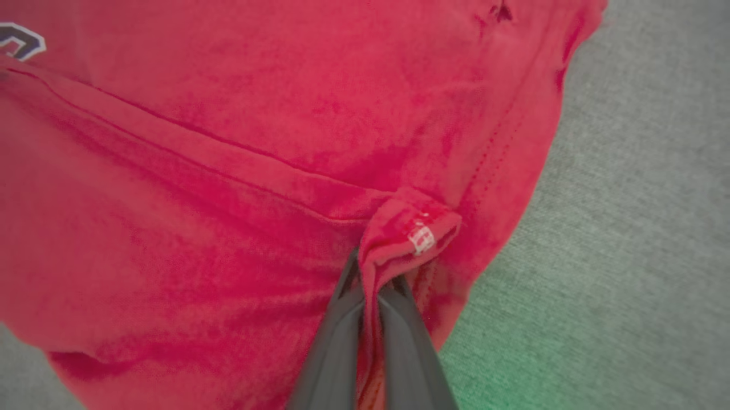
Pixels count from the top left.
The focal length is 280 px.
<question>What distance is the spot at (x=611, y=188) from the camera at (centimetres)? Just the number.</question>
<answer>9.4</answer>
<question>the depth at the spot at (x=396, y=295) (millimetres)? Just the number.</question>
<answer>74</answer>
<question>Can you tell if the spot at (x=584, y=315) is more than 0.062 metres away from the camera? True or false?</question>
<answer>True.</answer>
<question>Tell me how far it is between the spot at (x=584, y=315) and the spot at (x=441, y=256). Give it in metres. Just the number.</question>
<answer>0.050</answer>
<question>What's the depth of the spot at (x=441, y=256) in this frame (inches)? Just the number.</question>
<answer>3.5</answer>
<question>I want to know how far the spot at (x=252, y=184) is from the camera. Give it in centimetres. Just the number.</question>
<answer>9.7</answer>
